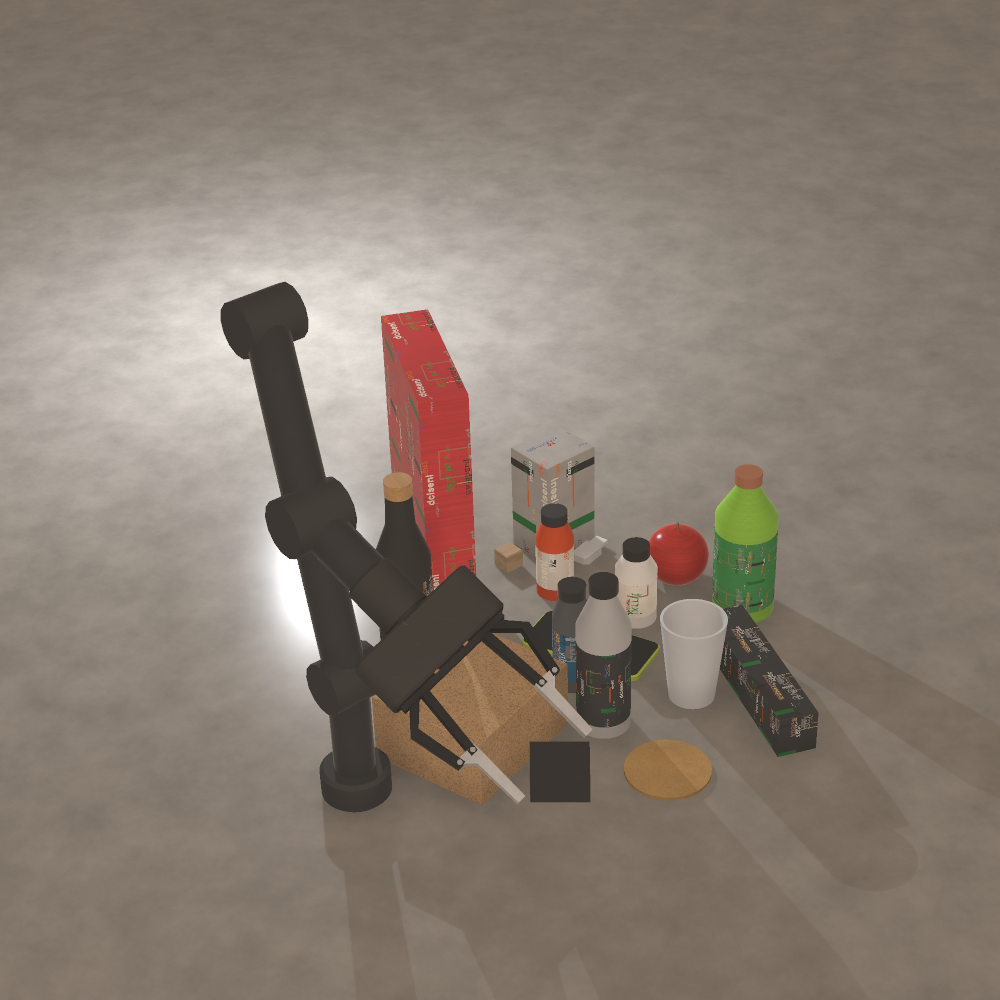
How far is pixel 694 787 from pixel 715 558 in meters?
0.310

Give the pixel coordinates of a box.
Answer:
(767, 686)

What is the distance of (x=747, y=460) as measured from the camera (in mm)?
2514

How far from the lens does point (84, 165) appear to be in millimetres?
3330

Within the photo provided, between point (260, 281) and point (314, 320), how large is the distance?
154 millimetres

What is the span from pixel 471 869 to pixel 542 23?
228.6cm

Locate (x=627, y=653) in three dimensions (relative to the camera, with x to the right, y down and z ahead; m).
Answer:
(0.129, 0.155, 2.031)

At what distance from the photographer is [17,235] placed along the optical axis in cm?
311.5

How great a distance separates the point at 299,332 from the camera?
179.9 centimetres

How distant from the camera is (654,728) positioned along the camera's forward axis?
2087 millimetres

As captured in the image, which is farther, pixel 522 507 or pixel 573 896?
pixel 522 507

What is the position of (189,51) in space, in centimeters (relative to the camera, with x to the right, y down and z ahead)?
(-57.9, -83.7, 375.5)

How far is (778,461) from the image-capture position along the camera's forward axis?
251.0 centimetres

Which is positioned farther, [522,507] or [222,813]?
[522,507]

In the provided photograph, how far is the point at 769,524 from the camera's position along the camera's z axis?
2.171 metres

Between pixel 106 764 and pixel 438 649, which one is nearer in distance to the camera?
pixel 438 649

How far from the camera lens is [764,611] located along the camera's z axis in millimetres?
2232

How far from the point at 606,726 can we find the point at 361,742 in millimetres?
266
